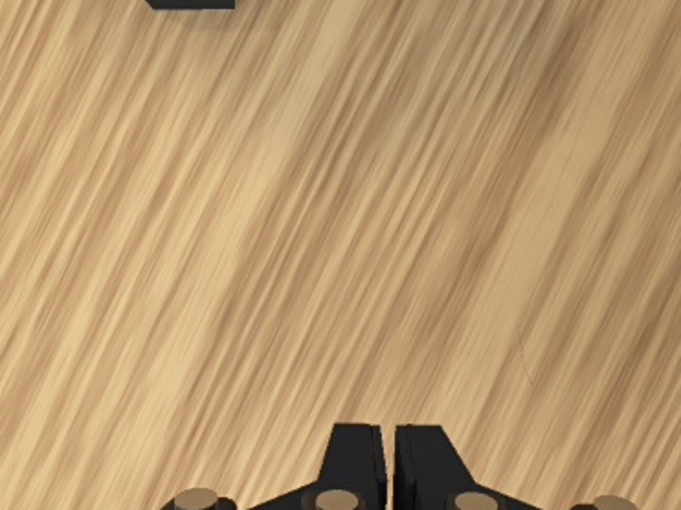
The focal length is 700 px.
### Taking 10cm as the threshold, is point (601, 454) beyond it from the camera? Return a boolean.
true

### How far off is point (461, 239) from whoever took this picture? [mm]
I'd estimate 205mm.

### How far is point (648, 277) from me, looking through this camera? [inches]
Estimated at 8.0in.

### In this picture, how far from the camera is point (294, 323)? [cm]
Point (294, 323) sits about 20.7cm away.

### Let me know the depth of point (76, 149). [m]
Somewhere near 0.210m.

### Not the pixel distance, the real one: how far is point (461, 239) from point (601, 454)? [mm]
Straight line: 75mm.

